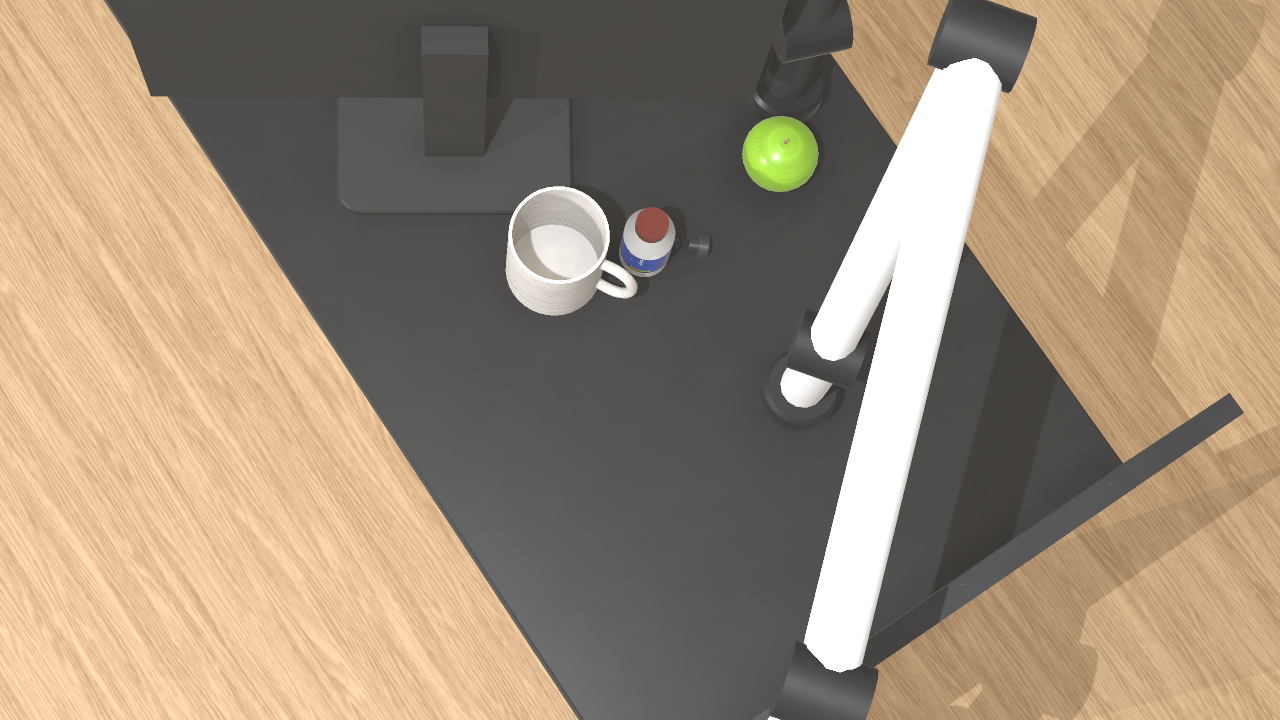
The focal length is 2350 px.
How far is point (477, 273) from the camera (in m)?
2.183
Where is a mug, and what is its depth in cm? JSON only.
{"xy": [561, 251], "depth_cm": 219.0}
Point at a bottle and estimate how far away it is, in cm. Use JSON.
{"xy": [647, 242], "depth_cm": 211.3}
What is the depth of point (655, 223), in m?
2.104
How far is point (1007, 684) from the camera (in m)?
2.987
